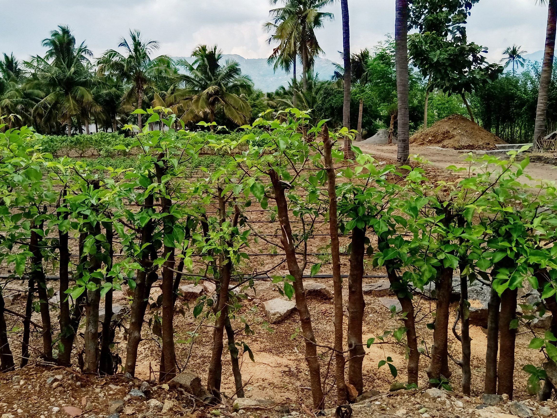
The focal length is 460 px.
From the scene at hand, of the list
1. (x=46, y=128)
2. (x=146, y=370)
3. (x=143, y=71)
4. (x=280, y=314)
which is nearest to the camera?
(x=146, y=370)

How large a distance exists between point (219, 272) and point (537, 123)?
14.1 metres

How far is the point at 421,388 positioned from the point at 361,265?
1.86ft

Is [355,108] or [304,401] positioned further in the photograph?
[355,108]

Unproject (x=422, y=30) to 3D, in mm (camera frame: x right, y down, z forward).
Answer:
(6002, -7461, 19273)

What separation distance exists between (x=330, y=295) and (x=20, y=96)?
115 ft

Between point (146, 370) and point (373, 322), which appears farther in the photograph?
point (373, 322)

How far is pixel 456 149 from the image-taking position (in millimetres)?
16356

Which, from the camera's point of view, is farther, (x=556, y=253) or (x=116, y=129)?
(x=116, y=129)

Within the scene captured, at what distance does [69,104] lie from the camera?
28.7 metres

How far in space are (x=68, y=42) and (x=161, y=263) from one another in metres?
35.2

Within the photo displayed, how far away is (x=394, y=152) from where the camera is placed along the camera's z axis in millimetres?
18792

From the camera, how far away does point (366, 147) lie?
22.9 metres

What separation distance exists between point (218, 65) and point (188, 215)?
27.1 meters

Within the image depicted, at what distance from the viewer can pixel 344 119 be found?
47.9 ft

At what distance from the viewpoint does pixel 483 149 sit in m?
16.3

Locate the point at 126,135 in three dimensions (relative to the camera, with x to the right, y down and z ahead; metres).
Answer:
(-8.43, -4.07, 25.15)

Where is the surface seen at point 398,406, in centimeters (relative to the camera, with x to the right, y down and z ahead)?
(44, 73, 171)

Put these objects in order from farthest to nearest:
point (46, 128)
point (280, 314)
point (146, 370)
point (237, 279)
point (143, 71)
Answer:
point (46, 128) → point (143, 71) → point (280, 314) → point (146, 370) → point (237, 279)

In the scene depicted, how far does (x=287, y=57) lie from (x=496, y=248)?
27.8m

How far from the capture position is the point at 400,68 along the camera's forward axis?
1026 cm

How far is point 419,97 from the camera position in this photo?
28394 mm

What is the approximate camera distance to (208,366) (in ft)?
10.2
